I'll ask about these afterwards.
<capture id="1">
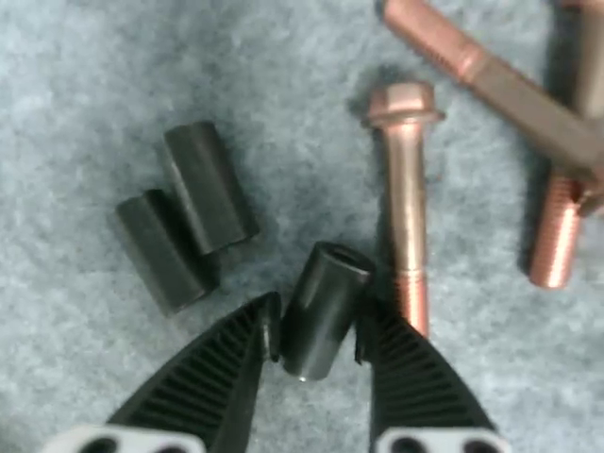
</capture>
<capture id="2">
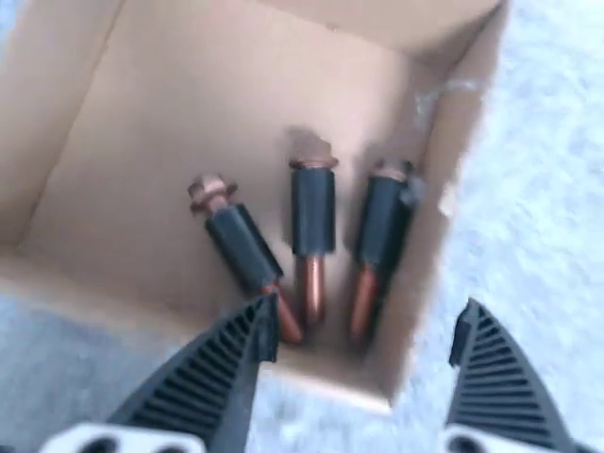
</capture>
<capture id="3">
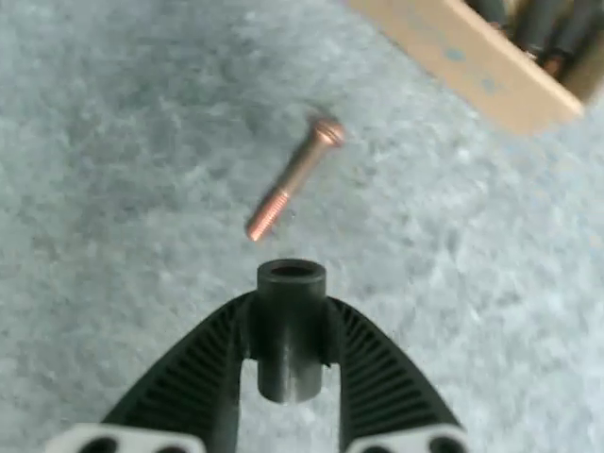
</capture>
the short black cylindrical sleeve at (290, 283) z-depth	106 millimetres.
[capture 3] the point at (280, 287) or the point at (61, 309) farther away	The point at (61, 309).
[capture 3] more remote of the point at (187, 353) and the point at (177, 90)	The point at (177, 90).
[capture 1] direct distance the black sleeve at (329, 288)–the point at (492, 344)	46 millimetres.
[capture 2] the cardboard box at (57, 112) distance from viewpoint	165 millimetres.
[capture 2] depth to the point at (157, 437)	73 millimetres.
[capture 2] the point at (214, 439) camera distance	78 millimetres.
